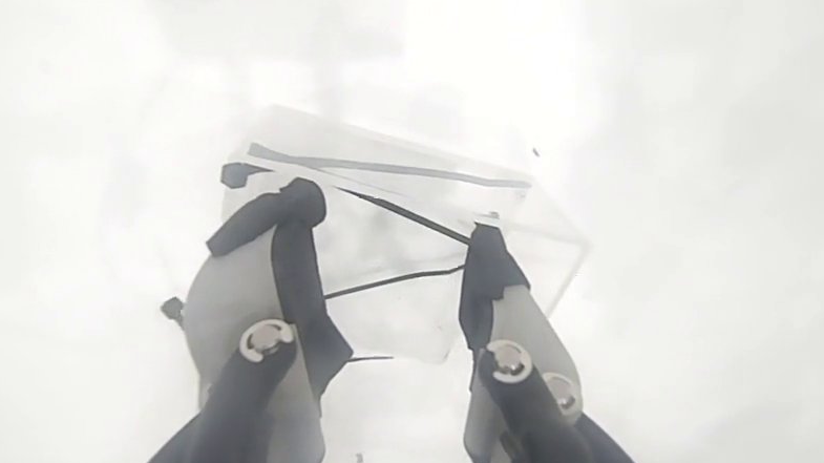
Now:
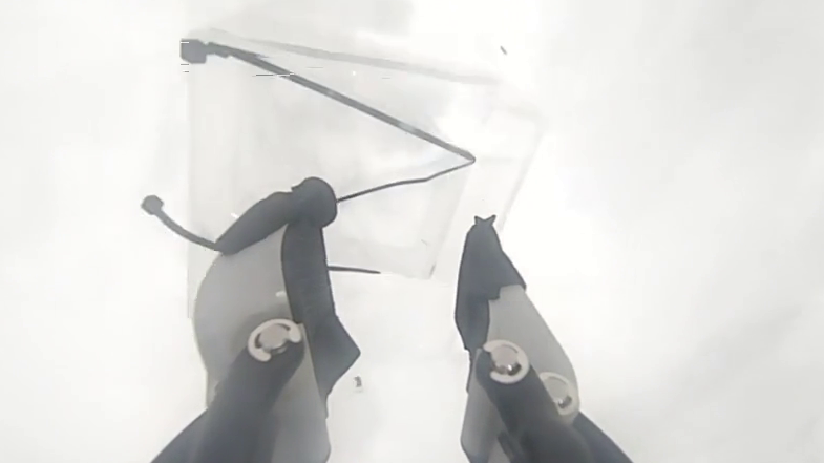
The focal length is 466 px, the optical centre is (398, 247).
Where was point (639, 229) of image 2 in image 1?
[655, 322]
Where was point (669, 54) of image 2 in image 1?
[696, 163]
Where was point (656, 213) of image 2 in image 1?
[672, 308]
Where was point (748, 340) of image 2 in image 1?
[753, 426]
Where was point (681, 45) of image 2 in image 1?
[708, 156]
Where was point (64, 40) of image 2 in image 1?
[82, 125]
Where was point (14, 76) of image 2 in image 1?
[24, 157]
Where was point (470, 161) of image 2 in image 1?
hidden
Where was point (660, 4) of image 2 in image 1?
[691, 118]
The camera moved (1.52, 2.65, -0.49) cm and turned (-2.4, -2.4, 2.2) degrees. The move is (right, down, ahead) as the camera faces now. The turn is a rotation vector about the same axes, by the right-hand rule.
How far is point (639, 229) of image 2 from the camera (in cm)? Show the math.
Match in image 1: (655, 322)
Lens distortion: small
With the camera's turn undone = (655, 322) rotated by (2.4, 2.4, -2.2) degrees = (682, 293)
Disparity in y = 293 - 229 = 64 px
Pixels from centre = 293 - 247 = 46 px
Depth = (focal length * move down - pixels from centre * move ahead) / disparity = (466 * 2.65 - 46 * (-0.49)) / 64 = (1234.9 - (-22.54)) / 64 = 1257.44 / 64 = 19.6 cm
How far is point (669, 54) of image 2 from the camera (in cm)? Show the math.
Match in image 1: (696, 163)
Lens distortion: small
With the camera's turn undone = (696, 163) rotated by (2.4, 2.4, -2.2) degrees = (723, 128)
Disparity in y = 128 - 54 = 74 px
Pixels from centre = 128 - 247 = -119 px
Depth = (focal length * move down - pixels from centre * move ahead) / disparity = (466 * 2.65 - (-119) * (-0.49)) / 74 = (1234.9 - 58.31) / 74 = 1176.59 / 74 = 15.9 cm
